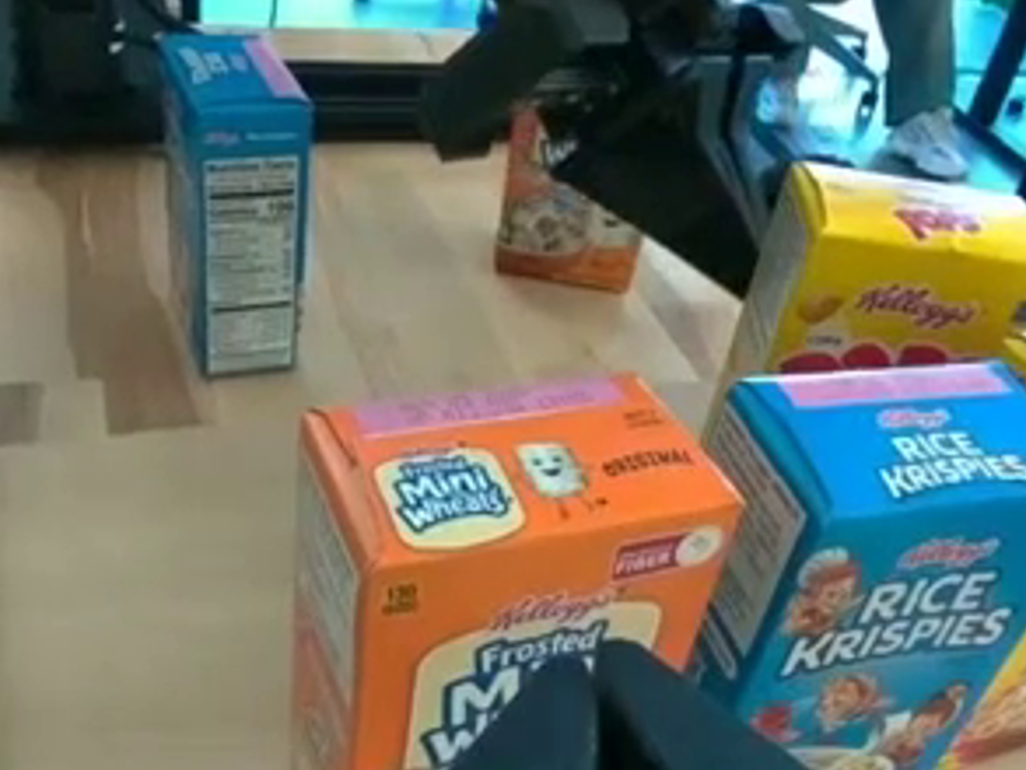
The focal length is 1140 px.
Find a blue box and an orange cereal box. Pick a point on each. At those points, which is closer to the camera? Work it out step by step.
Blue box: pixel (239, 110), depth ≈ 42.0 cm
Orange cereal box: pixel (565, 243), depth ≈ 57.5 cm
Comparison: 42.0 < 57.5
Answer: blue box
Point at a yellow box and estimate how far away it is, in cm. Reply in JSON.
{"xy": [908, 267], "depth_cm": 27.9}
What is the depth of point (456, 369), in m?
0.52
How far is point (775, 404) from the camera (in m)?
0.23
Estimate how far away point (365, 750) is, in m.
0.22
